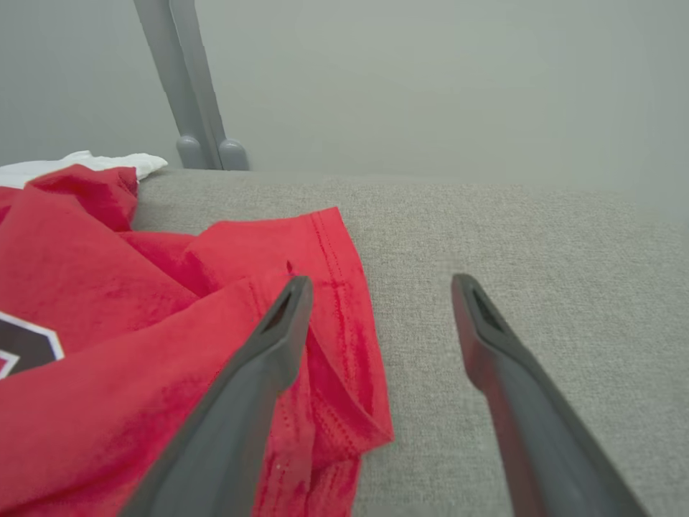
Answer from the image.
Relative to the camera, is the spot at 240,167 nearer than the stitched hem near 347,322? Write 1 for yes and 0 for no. 0
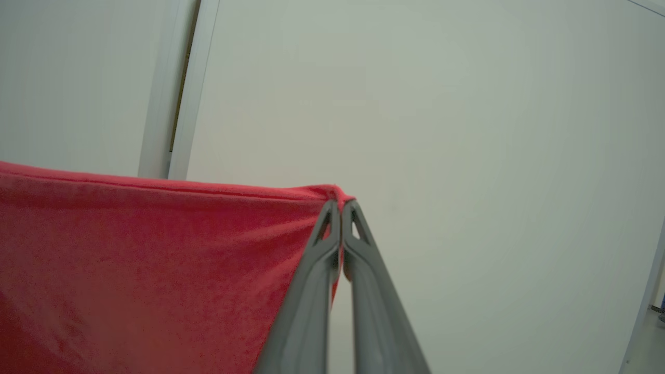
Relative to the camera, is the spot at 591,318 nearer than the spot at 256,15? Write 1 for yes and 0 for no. 0
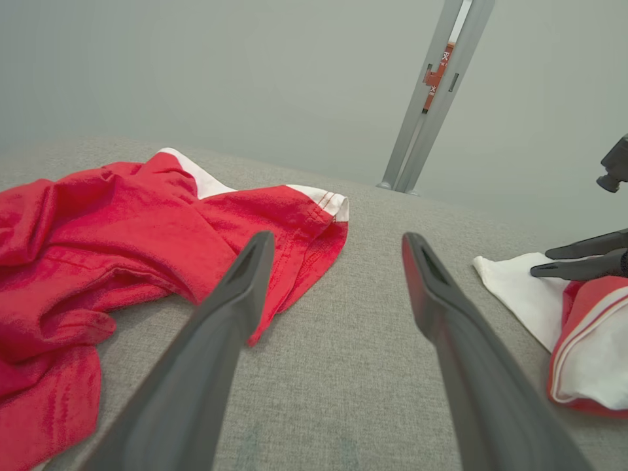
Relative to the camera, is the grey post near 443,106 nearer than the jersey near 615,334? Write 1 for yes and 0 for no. 0
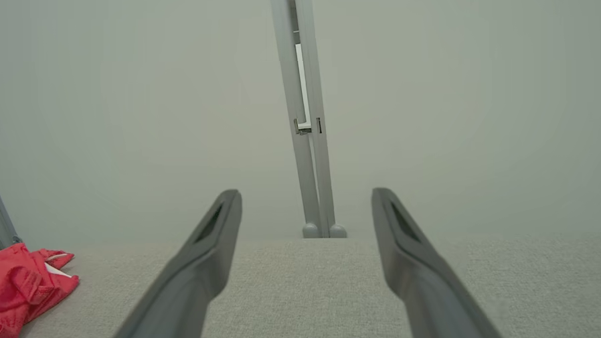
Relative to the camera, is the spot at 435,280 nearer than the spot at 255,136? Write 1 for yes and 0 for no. 1
